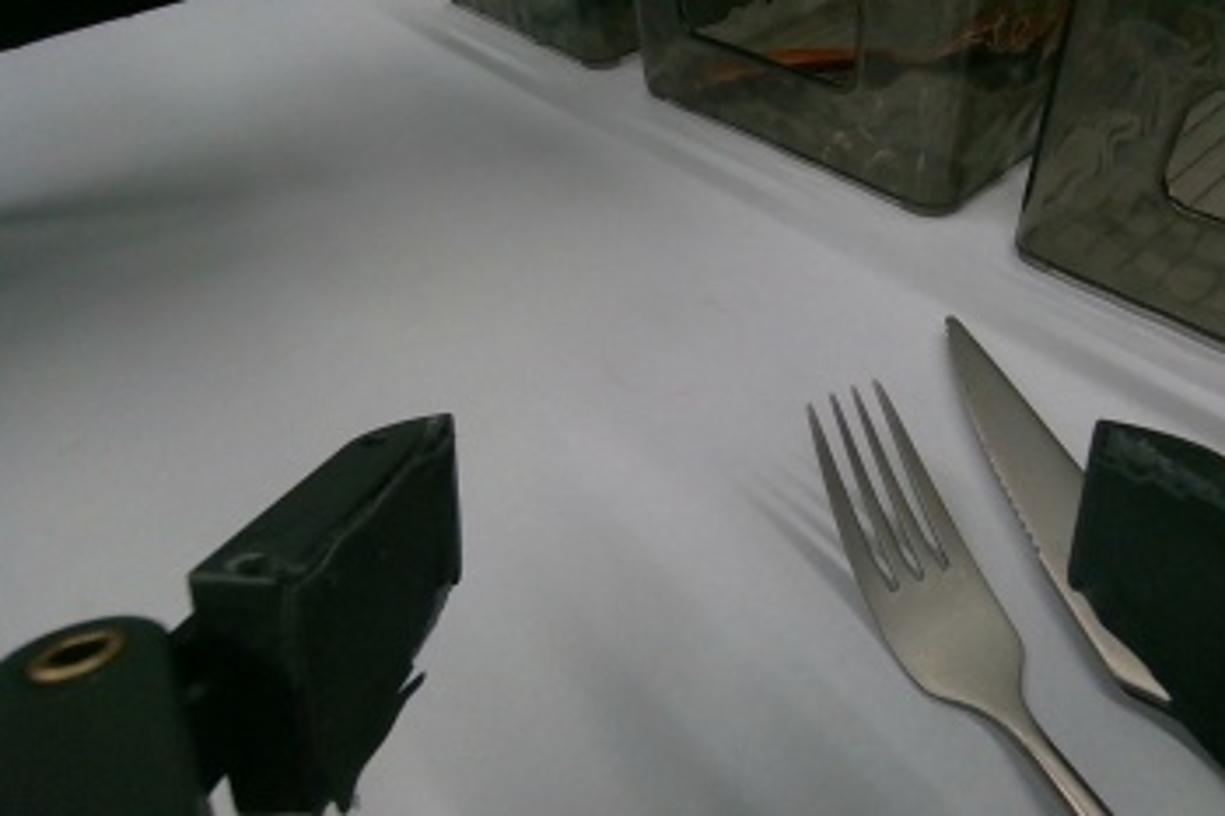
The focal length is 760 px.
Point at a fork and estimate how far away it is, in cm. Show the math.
Location: (950, 632)
Edges: (889, 648), (991, 592)
Size in the image = √((991 − 889)² + (648 − 592)²) = 116 px
True size ≈ 2.3 cm
Depth = focal length × true size ÷ size in the image = 760 × 2.3 ÷ 116 = 15.1 cm
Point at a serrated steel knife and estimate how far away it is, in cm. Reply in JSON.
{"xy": [1041, 478], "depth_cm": 16.0}
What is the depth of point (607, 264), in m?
0.235
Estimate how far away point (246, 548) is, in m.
0.061
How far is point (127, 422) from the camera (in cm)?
20.9
